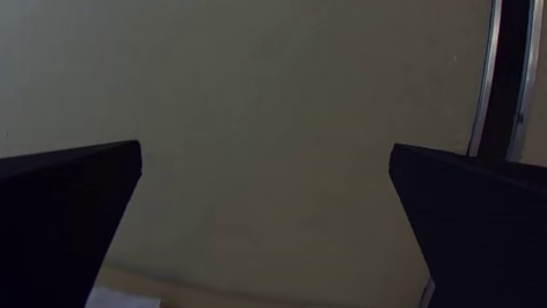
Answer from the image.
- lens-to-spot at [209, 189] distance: 583 millimeters
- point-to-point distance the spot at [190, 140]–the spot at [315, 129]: 181 millimeters
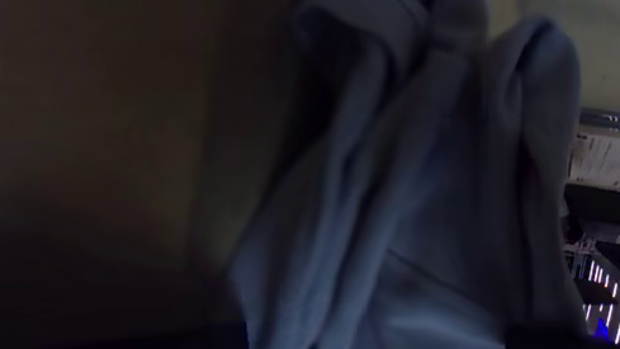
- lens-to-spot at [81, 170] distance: 79 millimeters
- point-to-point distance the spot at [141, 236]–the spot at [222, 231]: 25 millimeters
